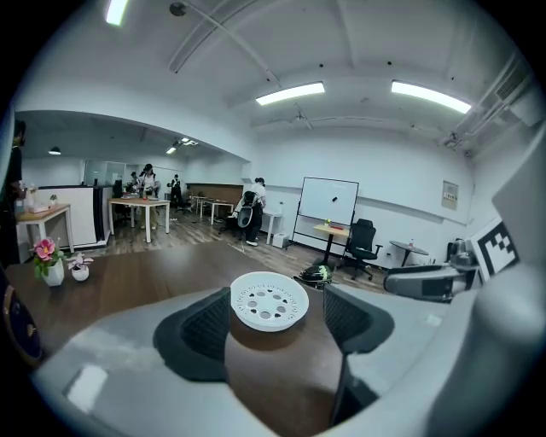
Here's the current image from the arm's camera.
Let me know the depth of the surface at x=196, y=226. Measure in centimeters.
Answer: 329.1 centimeters
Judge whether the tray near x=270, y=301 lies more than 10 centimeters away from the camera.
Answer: yep
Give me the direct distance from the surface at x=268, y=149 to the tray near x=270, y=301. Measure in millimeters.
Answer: 3793 millimeters
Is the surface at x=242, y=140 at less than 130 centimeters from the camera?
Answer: nope
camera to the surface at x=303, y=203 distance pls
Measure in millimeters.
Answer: 2860 millimeters
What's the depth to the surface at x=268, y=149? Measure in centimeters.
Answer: 334.3 centimeters
